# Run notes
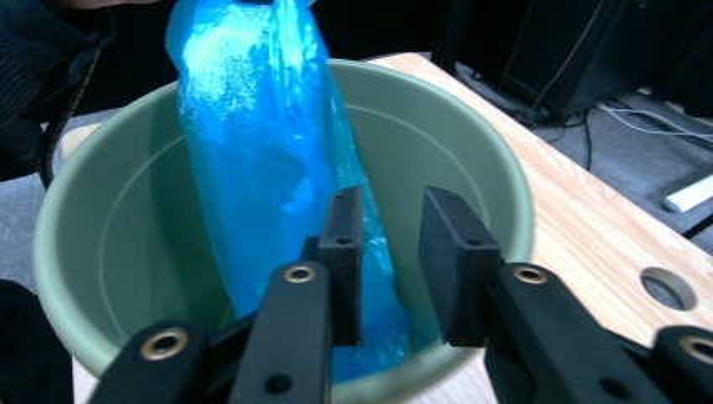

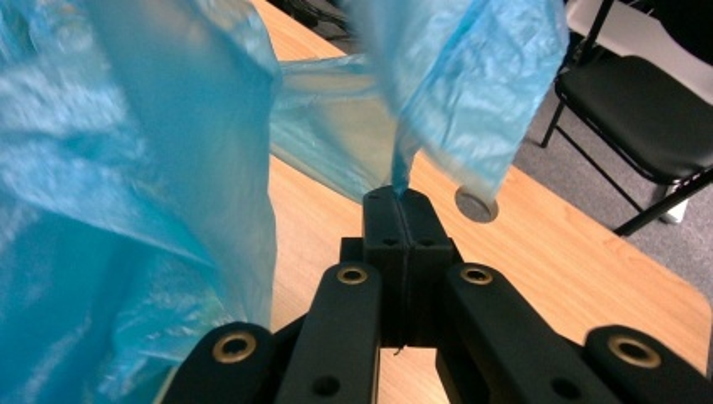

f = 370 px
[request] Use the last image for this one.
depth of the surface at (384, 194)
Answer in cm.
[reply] It's roughly 12.7 cm from the lens.
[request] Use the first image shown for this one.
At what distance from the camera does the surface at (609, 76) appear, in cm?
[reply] Roughly 153.6 cm from the viewpoint.
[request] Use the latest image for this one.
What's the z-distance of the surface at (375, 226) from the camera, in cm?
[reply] Roughly 9.1 cm from the viewpoint.
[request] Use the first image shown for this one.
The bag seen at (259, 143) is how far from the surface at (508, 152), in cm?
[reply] ~12.4 cm
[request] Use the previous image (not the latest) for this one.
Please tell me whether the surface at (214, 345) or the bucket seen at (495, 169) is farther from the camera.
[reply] The bucket seen at (495, 169) is the more distant one.
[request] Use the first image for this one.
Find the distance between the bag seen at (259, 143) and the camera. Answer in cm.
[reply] Its depth is about 16.9 cm.
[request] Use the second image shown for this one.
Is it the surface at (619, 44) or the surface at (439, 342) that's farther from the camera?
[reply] The surface at (619, 44), by depth.
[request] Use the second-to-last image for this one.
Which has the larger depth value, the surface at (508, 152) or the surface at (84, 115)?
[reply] The surface at (84, 115), it's more distant.
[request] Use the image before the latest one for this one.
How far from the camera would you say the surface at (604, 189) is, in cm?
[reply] Its depth is about 46.6 cm.
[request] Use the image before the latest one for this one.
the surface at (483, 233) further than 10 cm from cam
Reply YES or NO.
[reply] NO
